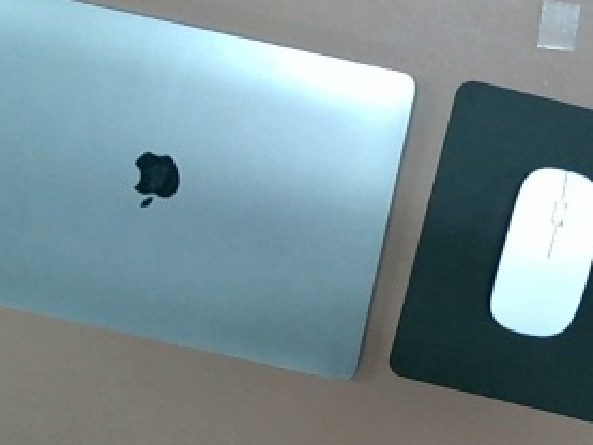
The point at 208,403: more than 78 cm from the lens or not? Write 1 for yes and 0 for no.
0

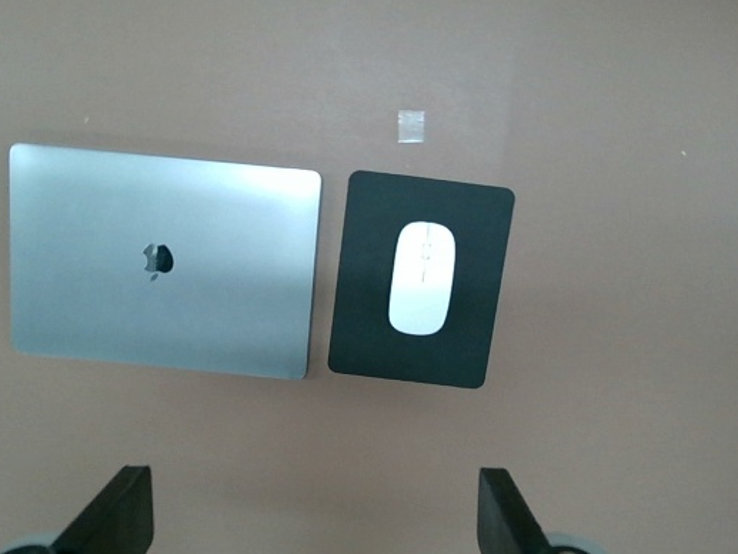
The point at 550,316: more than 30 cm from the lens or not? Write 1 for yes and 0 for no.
1

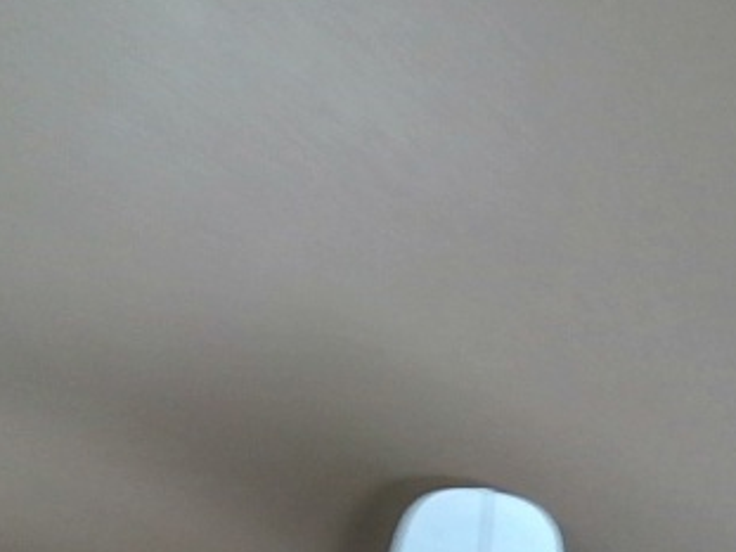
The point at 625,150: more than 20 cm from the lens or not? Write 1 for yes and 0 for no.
1

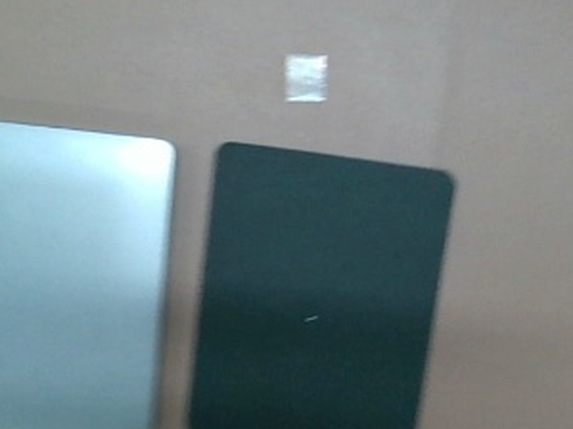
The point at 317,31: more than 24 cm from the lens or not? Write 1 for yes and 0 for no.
1

